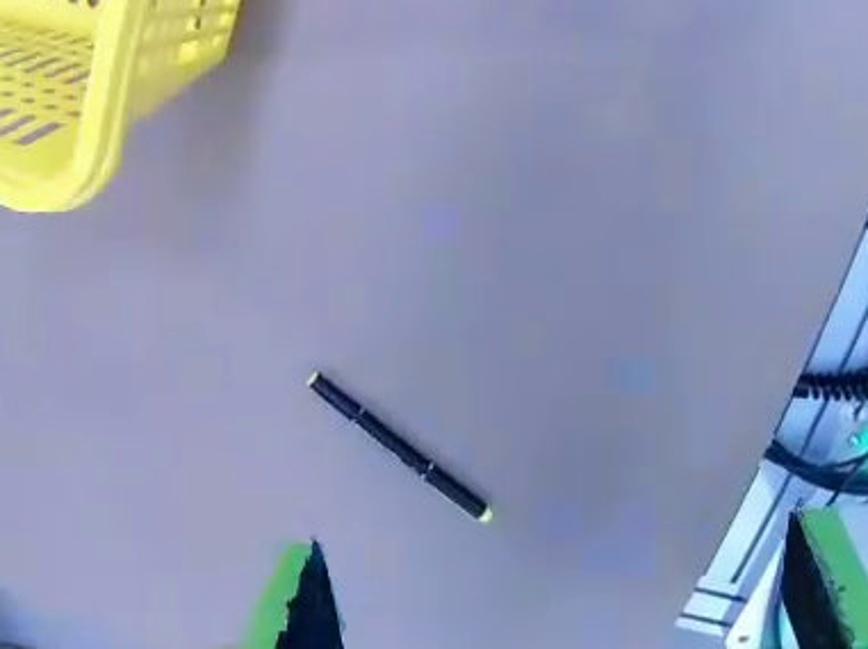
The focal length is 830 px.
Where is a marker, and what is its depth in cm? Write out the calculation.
Pixel: (320, 385)
Endpoints: (310, 376), (490, 520)
Apparent size = sqrt((490 - 310)^2 + (520 - 376)^2) = 231 px
Actual size ≈ 13.5 cm
Depth = focal length * actual size / apparent size = 830 * 13.5 / 231 = 48.5 cm
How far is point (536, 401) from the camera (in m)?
0.458
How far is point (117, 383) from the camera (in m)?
0.467
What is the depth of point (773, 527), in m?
0.640
